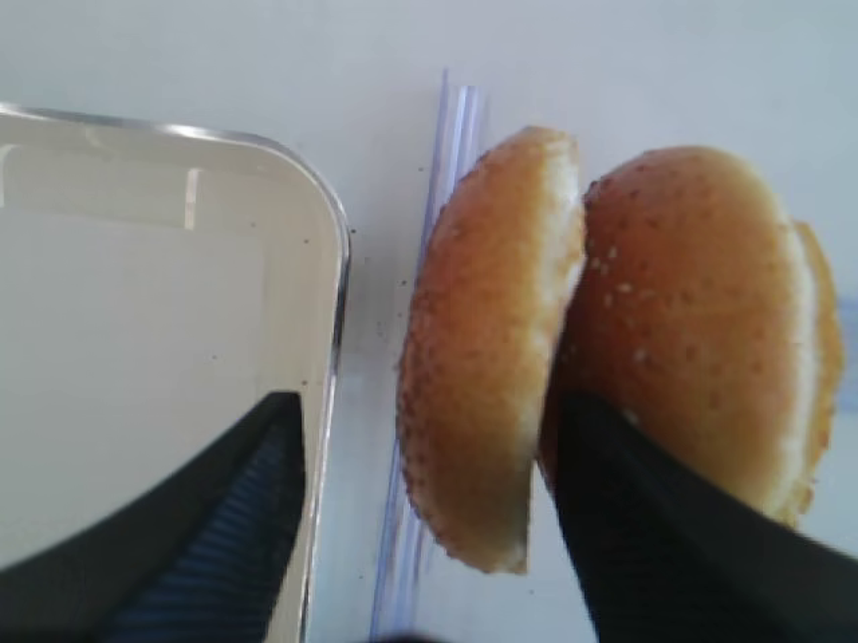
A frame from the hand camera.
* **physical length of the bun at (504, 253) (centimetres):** 8.0
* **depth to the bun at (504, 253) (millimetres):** 102
